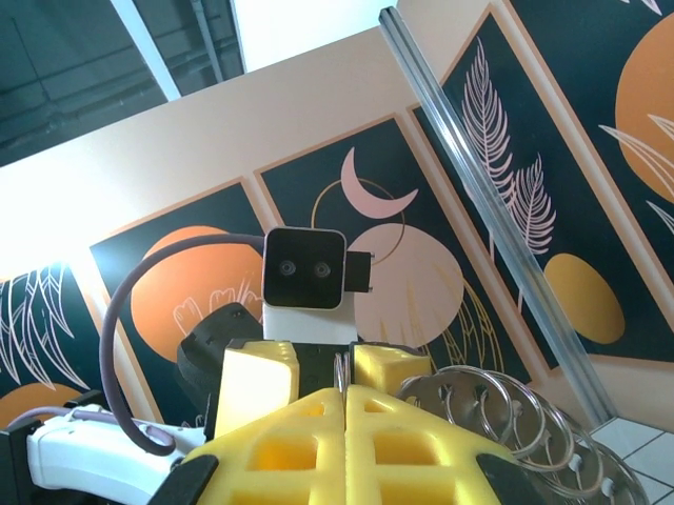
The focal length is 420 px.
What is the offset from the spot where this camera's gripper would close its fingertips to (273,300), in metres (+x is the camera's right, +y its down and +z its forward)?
(-0.034, -0.012, 0.120)

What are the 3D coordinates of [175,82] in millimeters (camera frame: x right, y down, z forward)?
(-943, -1020, 2416)

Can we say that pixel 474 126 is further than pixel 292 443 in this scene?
Yes

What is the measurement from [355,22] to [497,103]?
0.526 metres

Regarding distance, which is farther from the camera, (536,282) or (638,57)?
(536,282)

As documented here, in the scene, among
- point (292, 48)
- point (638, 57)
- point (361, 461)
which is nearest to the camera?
point (361, 461)

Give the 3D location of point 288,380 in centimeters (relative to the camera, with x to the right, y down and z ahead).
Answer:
(-1.5, 3.7, 12.5)

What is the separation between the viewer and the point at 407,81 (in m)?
0.890

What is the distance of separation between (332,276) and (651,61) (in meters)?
0.494

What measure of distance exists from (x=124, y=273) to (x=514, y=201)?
29.67 inches

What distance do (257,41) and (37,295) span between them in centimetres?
181.9

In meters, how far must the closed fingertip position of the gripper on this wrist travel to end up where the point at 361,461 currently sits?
0.032

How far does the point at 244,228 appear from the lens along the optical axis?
0.808 metres

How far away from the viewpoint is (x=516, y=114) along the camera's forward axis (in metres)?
0.698

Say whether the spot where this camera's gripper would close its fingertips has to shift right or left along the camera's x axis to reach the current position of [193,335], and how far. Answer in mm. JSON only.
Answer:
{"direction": "left", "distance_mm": 94}

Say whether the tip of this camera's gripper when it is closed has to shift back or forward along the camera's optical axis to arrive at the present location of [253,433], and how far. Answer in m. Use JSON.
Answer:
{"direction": "back", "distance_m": 0.023}

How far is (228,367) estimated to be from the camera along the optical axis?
5.61 inches

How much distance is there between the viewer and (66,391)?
72.7 cm

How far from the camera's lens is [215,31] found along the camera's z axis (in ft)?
8.230

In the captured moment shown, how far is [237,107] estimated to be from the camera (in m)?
0.838

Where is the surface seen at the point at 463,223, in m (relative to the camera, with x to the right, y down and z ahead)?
(0.263, -0.069, 0.859)

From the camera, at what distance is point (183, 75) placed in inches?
104.33

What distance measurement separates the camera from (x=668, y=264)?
558mm

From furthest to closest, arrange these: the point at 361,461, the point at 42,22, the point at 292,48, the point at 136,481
the point at 42,22, the point at 292,48, the point at 136,481, the point at 361,461

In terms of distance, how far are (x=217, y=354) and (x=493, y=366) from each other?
27.30 inches

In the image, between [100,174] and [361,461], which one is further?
[100,174]

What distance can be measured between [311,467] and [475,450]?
2.8 centimetres
